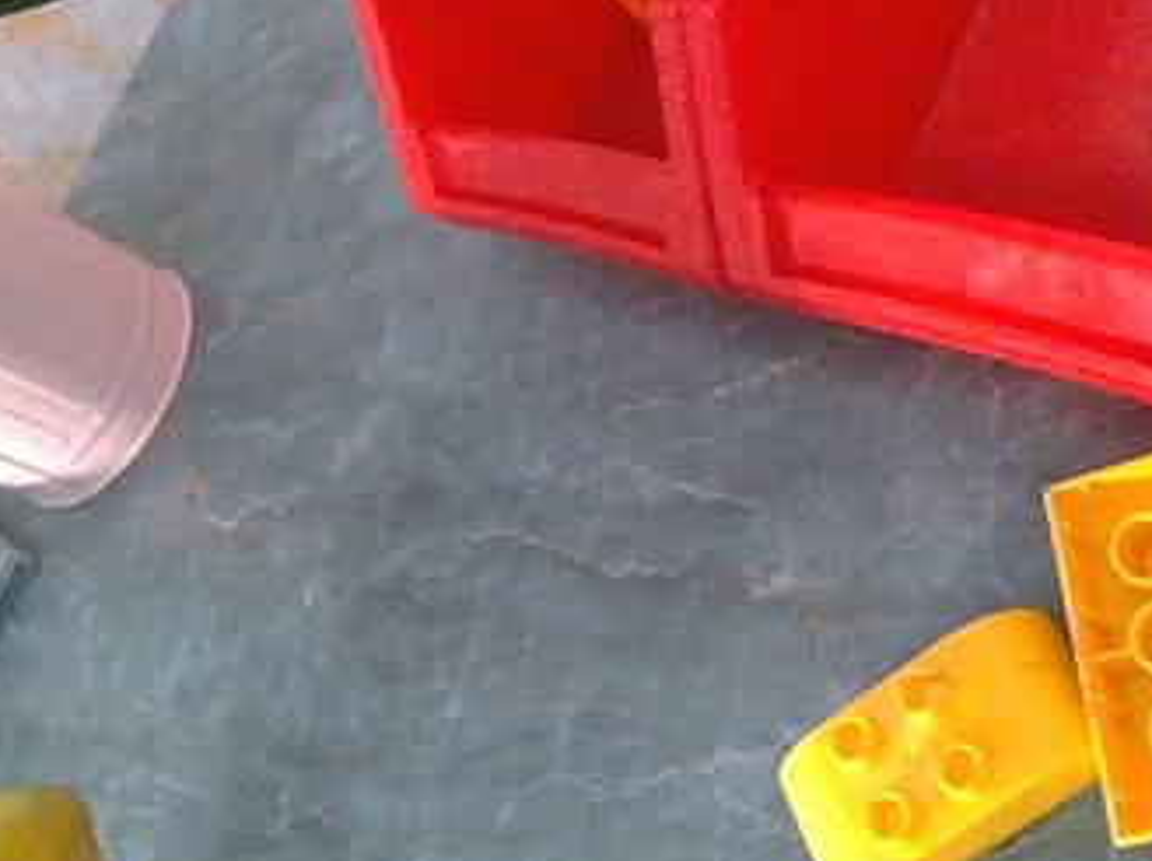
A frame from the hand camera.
<question>Is the 0.017 m opening of the gripper too small for the yellow brick at [968, 740]?
A) No
B) Yes</question>
<answer>B</answer>
<question>Which way should someone move the yellow brick at [968, 740] so it appears centred left-to-right in the photo, with the camera unchanged?
A) left
B) right</question>
<answer>A</answer>
